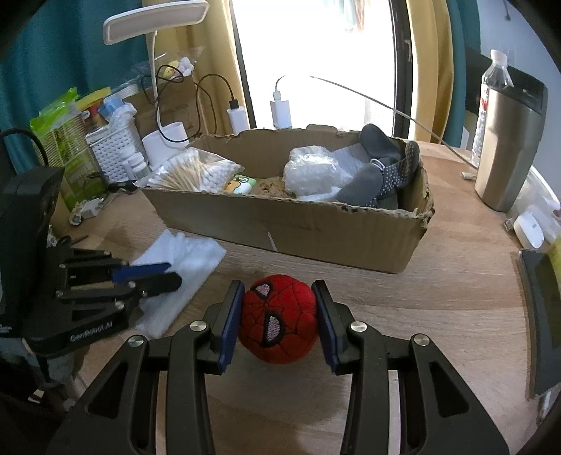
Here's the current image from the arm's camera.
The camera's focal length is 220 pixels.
From where this photo was taken, how far away is the point at <199, 167>?
Answer: 7.9 inches
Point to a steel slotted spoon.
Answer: steel slotted spoon not found
Find the distance between the point at <142, 170> and the camera.
Answer: 12.6 inches
Give the pixel coordinates of the red Spider-Man plush ball.
Answer: <278, 320>
farther from camera: the white basket or the point at <381, 183>?
Answer: the white basket
Find the depth of the box @ <315, 230>.
Answer: 5.8 inches
